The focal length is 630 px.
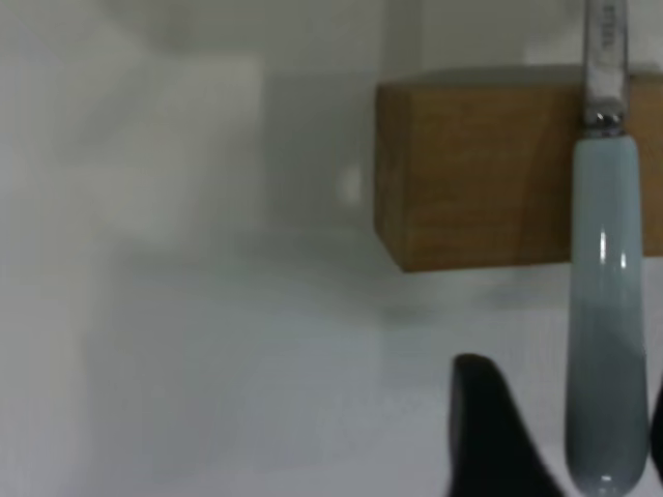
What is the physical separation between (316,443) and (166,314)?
0.048 meters

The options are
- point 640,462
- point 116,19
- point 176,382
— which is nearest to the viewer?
point 640,462

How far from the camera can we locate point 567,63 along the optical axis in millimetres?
143

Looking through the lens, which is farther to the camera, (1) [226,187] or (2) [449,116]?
(1) [226,187]

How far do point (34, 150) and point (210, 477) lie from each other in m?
0.085

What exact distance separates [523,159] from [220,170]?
0.062 meters

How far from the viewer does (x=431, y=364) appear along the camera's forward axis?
0.153 metres

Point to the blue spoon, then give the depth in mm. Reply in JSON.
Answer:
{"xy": [606, 311], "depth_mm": 105}

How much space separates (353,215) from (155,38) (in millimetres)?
55

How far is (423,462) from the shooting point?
0.523ft

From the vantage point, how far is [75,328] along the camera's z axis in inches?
5.54

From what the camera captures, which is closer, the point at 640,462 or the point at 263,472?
the point at 640,462

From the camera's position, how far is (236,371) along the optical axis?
5.81 inches

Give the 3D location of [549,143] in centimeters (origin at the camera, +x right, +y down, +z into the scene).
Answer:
(3.8, -2.1, 11.6)

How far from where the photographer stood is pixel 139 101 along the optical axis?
13.2cm

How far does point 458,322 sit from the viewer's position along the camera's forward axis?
15.0cm

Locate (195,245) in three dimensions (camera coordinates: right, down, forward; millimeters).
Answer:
(-31, -2, 139)

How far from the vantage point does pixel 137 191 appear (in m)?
0.134
